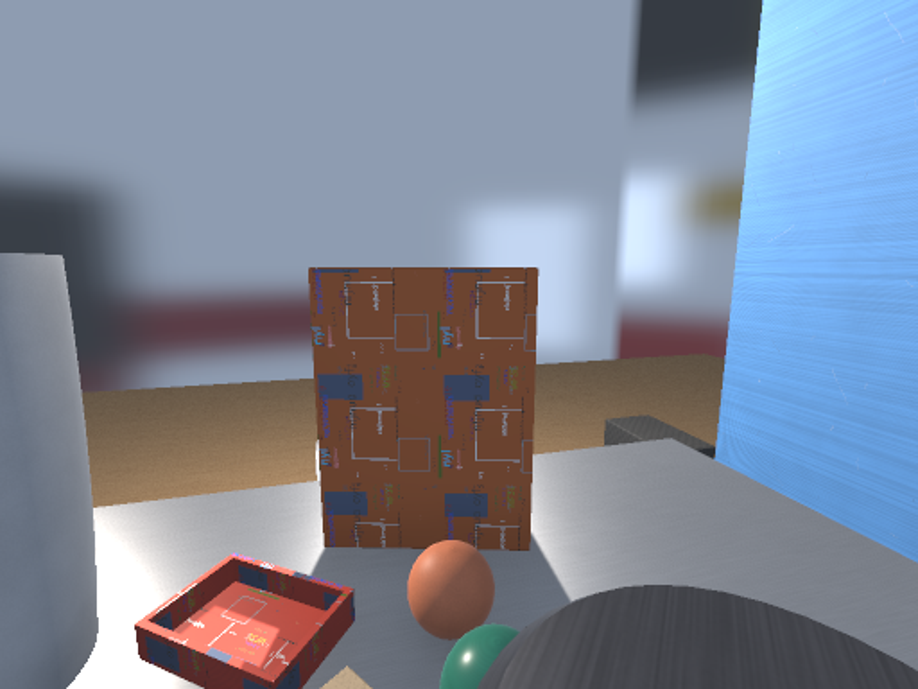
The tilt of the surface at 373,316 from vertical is 0 degrees.
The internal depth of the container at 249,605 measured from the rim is 1.4 cm.
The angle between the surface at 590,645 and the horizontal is 0 degrees.
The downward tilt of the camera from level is 10 degrees.
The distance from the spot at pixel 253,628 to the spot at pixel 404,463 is 10.2 cm.
